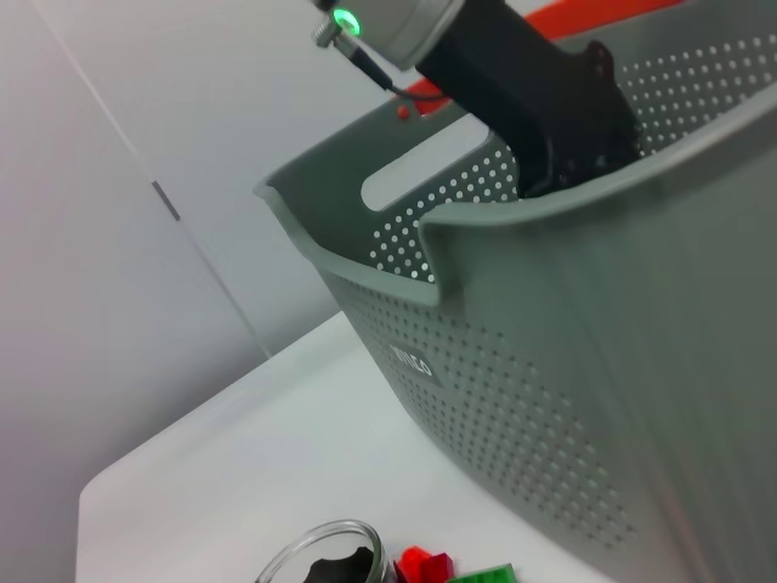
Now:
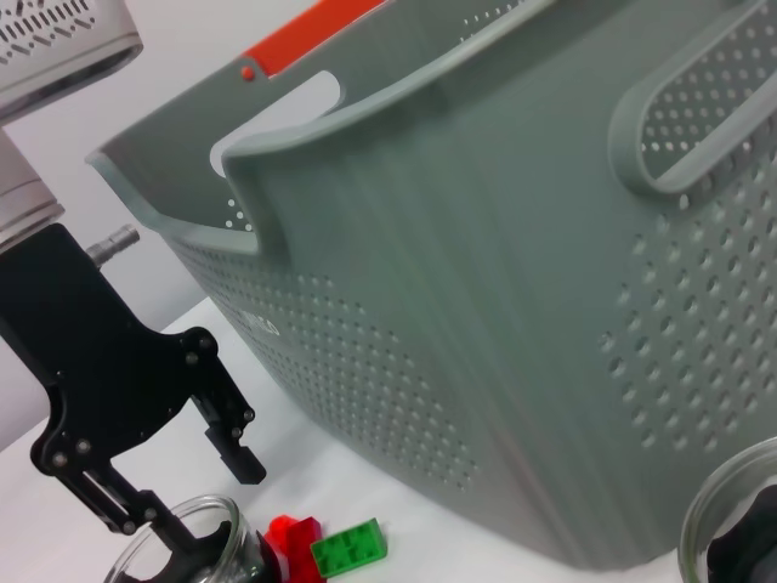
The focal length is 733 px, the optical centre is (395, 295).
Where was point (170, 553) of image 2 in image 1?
[309, 569]
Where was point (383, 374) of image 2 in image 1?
[543, 431]
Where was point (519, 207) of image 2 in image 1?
[719, 292]
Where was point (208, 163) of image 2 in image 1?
[359, 198]
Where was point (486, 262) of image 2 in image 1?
[679, 344]
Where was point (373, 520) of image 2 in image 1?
[508, 565]
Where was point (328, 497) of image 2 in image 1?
[460, 534]
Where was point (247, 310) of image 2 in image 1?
[398, 347]
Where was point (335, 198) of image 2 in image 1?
[531, 271]
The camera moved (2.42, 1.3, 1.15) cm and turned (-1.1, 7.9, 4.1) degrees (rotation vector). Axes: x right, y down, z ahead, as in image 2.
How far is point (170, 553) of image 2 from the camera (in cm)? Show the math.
Match in image 1: (309, 569)
Lens distortion: small
Corrected for the turn = (309, 569) rotated by (1.1, -7.9, -4.1) degrees = (225, 569)
Shift in x = 225 - 170 = 55 px
Pixels from centre = 225 - 395 = -170 px
Depth = (focal length * move right - pixels from centre * move ahead) / shift = (733 * 2.42 - (-170) * 1.15) / 55 = (1773.86 - (-195.5)) / 55 = 1969.36 / 55 = 35.8 cm
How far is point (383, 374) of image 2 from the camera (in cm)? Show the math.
Match in image 1: (543, 431)
Lens distortion: small
Corrected for the turn = (543, 431) rotated by (1.1, -7.9, -4.1) degrees = (448, 407)
Shift in x = 448 - 383 = 65 px
Pixels from centre = 448 - 395 = 53 px
Depth = (focal length * move right - pixels from centre * move ahead) / shift = (733 * 2.42 - 53 * 1.15) / 65 = (1773.86 - 60.95) / 65 = 1712.91 / 65 = 26.4 cm
